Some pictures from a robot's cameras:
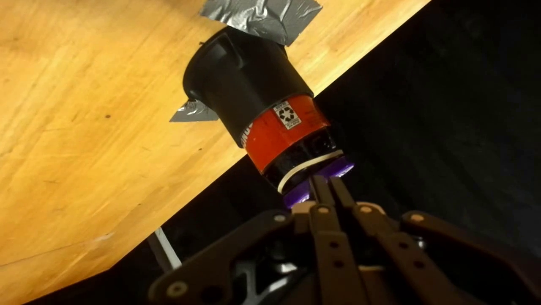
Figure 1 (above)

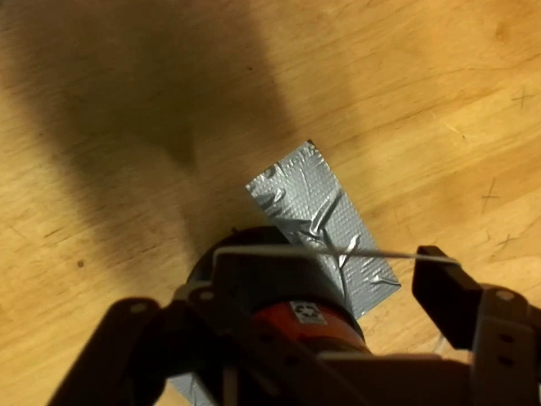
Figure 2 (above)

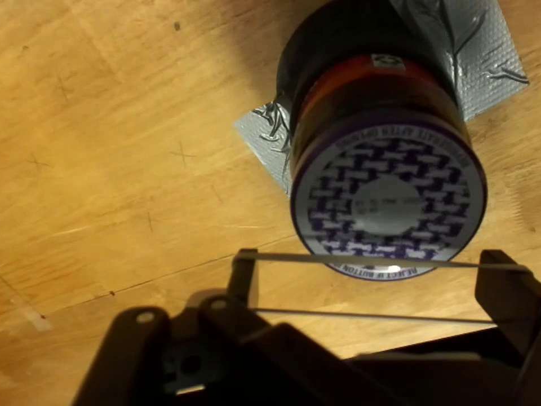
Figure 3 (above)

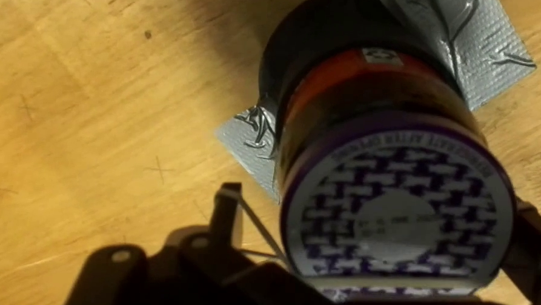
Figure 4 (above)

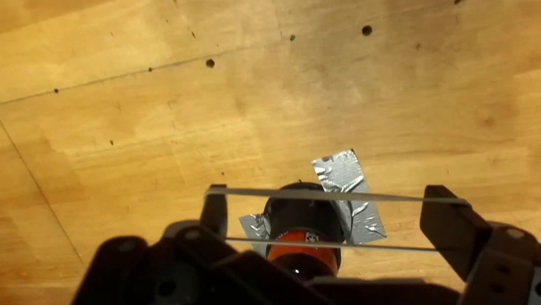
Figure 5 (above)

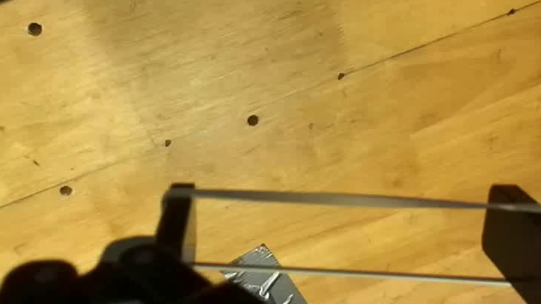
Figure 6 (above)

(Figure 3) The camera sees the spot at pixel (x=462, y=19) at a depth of 221 mm.
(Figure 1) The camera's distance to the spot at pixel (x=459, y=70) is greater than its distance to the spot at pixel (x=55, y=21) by 553 mm.
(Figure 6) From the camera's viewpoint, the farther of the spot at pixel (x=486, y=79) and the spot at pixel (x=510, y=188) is the spot at pixel (x=486, y=79).
